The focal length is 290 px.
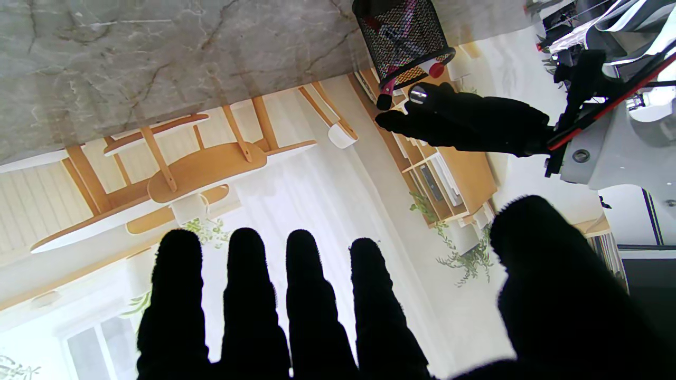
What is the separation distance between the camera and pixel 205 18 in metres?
0.25

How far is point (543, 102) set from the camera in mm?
755

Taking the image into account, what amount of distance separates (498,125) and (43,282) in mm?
574

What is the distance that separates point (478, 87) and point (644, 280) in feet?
8.79

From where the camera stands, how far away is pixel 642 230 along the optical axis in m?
2.00

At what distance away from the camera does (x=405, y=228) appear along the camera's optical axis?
0.51 metres

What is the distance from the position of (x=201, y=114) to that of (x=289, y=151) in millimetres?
151

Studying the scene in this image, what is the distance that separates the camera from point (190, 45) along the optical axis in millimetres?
282

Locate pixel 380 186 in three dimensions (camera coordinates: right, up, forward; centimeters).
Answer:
(8.9, 1.0, 51.9)

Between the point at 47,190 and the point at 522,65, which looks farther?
the point at 522,65

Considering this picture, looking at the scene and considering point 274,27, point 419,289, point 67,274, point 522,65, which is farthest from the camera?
point 522,65

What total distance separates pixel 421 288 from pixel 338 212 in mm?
190

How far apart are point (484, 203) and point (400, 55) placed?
41.7 centimetres

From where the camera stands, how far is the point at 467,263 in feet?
1.75

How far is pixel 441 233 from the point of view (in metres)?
0.53

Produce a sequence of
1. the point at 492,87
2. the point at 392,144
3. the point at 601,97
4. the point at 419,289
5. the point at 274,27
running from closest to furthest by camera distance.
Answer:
1. the point at 601,97
2. the point at 274,27
3. the point at 419,289
4. the point at 392,144
5. the point at 492,87

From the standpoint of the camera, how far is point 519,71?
29.64 inches

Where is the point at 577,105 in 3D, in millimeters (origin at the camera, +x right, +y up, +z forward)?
(212, 74, 245)

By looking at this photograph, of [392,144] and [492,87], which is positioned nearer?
[392,144]

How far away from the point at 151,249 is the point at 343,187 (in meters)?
0.30

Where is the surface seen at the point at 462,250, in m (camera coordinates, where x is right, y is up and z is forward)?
(0.246, -0.109, 0.536)

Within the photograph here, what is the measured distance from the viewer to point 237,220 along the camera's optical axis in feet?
1.41

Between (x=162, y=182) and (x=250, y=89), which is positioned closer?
(x=162, y=182)
